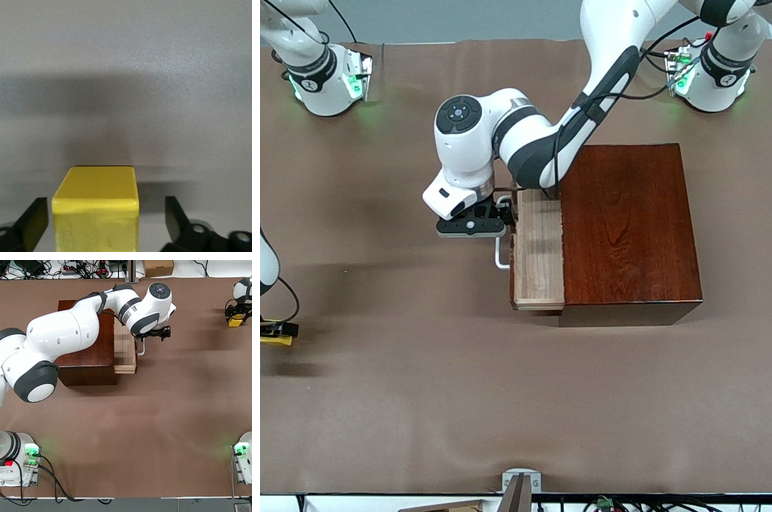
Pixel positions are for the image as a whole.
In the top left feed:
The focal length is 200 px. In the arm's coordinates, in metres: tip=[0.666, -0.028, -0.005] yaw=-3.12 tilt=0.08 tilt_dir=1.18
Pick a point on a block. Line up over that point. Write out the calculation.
Block: pixel (97, 195)
Where the gripper would land: (106, 200)
Gap right in the image ≈ -0.001 m
Gap up in the image ≈ 0.027 m
Image right, in the arm's axes = (cos(yaw), sin(yaw)) = (cos(-3.12), sin(-3.12)) = (-1.000, -0.022)
Image up, in the arm's axes = (-sin(yaw), cos(yaw)) = (0.022, -1.000)
Move = gap right × image right + gap up × image up = -0.001 × (-1.000, -0.022) + 0.027 × (0.022, -1.000) = (0.002, -0.027) m
New position = tip + move = (0.666, -0.028) + (0.002, -0.027) = (0.668, -0.055) m
Length of the move = √(0.002² + (-0.027)²) = 0.027 m
Lined up before the move (within 0.02 m)? 0.027 ≥ 0.02, so no
